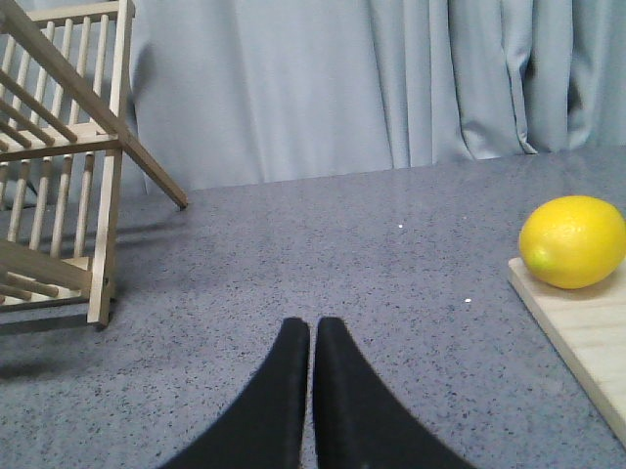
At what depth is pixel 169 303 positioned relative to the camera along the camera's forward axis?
0.45 meters

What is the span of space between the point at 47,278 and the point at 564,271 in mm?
375

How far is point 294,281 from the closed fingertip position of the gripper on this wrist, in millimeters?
341

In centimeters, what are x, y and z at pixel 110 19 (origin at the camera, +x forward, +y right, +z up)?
(58.4, -24.4, 23.5)

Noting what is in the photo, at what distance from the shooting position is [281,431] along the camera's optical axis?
0.07 m

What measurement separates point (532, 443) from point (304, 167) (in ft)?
1.71

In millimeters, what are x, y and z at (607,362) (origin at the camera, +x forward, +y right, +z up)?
(290, 175, -88)

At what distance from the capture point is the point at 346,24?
2.095 ft

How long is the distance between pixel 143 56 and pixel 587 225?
1.839ft

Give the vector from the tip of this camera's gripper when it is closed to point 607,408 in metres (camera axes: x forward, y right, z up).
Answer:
(0.151, 0.162, -0.074)

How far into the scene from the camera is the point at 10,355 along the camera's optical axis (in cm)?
40.3

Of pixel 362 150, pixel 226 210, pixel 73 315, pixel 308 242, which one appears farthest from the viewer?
pixel 362 150

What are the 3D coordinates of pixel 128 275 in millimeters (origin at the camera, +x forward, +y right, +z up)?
(508, -194, -63)

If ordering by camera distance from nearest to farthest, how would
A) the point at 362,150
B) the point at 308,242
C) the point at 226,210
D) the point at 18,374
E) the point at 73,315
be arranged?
the point at 18,374 → the point at 73,315 → the point at 308,242 → the point at 226,210 → the point at 362,150

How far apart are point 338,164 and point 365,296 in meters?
0.34

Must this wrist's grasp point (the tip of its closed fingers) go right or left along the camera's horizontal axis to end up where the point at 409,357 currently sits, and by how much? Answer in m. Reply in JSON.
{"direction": "right", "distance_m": 0.068}

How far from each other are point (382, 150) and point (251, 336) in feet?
1.34

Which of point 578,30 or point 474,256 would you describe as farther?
point 578,30

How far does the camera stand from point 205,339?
389 millimetres

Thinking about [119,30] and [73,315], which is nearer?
[73,315]

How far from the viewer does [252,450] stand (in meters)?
0.06

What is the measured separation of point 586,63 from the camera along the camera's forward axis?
657mm

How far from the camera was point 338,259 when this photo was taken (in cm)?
48.5

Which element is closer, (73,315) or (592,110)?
(73,315)

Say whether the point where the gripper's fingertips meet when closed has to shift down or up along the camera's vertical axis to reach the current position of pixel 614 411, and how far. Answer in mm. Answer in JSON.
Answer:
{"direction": "down", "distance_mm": 73}

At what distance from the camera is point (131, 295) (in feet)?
1.54

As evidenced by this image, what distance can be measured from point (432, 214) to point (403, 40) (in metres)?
0.25
